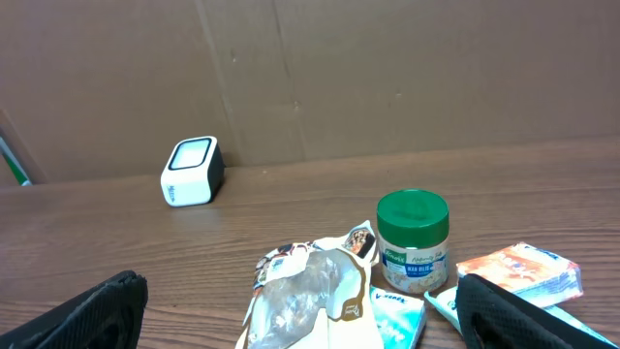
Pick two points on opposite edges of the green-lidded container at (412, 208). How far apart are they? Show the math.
Physical span: about 6.0 cm
Edge pixels: (379, 241), (447, 241)
Span in the image = 447 - 379 = 68 px
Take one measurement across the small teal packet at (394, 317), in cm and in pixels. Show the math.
Physical span: about 4.1 cm
Edge pixels: (375, 317), (425, 317)
Span in the image = 425 - 375 = 50 px
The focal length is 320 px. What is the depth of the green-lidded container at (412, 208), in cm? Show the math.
Distance = focal length * physical span / span in the image = 320 * 6.0 / 68 = 28.2 cm
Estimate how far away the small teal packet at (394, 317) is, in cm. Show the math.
Distance = focal length * physical span / span in the image = 320 * 4.1 / 50 = 26.2 cm
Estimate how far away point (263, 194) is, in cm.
55.5
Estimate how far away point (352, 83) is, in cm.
57.0
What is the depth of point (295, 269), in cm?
32.8
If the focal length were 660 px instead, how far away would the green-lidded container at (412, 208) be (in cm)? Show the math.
Distance = focal length * physical span / span in the image = 660 * 6.0 / 68 = 58.2 cm
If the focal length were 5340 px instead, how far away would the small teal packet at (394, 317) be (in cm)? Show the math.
Distance = focal length * physical span / span in the image = 5340 * 4.1 / 50 = 437.9 cm
